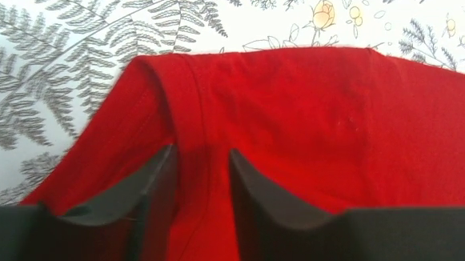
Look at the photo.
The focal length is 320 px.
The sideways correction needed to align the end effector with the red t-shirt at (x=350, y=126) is 9.8 cm to the right.
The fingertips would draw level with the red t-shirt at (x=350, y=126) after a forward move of 4.4 cm.
